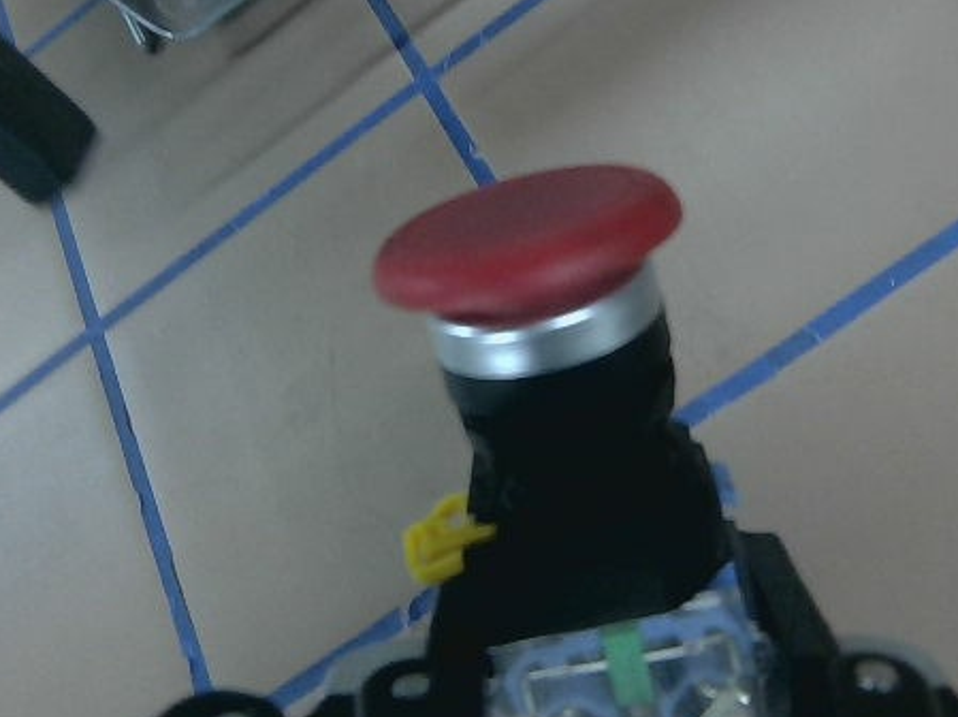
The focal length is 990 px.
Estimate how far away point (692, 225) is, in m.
0.46
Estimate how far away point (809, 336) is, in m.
0.42
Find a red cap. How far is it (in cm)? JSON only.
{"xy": [521, 250], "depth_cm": 10.8}
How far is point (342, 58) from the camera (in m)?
0.58
